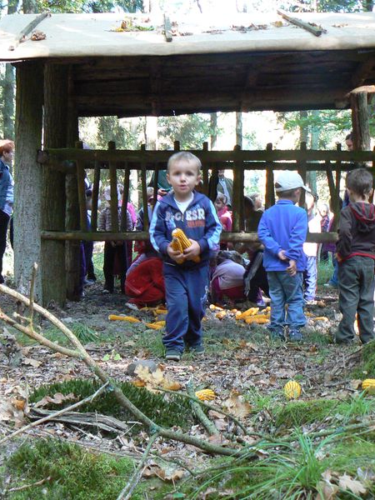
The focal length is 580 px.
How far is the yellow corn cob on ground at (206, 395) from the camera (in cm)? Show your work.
Endpoints: (194, 395), (216, 395)
Physical size ≈ 14.1 cm
Size in pixels = 216 - 194 = 22 px
Distance from the camera = focal length * physical size / size in pixels = 580 * 14.1 / 22 = 371.7 cm
